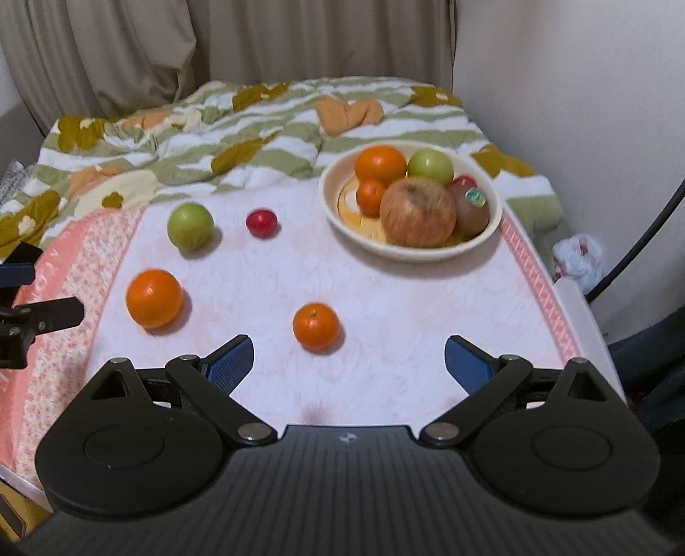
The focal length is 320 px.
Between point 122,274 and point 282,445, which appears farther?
point 122,274

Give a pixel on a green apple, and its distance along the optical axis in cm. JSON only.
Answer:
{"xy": [189, 226], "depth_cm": 30.2}

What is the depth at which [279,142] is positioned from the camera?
744mm

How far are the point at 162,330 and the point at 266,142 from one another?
0.662 meters

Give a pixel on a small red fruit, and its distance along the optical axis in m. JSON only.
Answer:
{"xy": [261, 223], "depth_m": 0.329}

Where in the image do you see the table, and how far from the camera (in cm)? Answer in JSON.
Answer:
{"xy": [385, 300], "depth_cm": 28.4}

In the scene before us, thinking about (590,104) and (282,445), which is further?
(590,104)

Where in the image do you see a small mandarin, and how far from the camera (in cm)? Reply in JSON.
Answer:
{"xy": [316, 326], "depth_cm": 23.9}

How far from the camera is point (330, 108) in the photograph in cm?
87.1

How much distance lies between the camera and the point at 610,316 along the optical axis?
59.5 centimetres

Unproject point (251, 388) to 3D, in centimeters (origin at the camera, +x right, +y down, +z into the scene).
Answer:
(-7.6, 9.6, 23.4)

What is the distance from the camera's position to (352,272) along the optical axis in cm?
30.4

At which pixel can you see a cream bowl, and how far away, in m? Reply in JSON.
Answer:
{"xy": [464, 246], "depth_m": 0.278}

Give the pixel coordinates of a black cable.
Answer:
[637, 246]

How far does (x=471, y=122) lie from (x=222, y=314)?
92.6 centimetres

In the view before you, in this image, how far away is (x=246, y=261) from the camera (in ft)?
1.045

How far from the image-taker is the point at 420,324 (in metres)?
0.266

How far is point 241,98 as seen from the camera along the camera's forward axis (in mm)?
1046

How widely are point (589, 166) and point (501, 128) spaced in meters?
0.431

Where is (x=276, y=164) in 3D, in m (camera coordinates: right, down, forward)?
(-0.161, -0.231, 0.684)

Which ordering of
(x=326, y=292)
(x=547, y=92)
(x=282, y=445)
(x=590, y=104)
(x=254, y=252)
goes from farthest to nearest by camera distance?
(x=547, y=92), (x=590, y=104), (x=254, y=252), (x=326, y=292), (x=282, y=445)

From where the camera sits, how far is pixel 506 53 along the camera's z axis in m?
0.777

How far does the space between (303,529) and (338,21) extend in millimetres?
1504
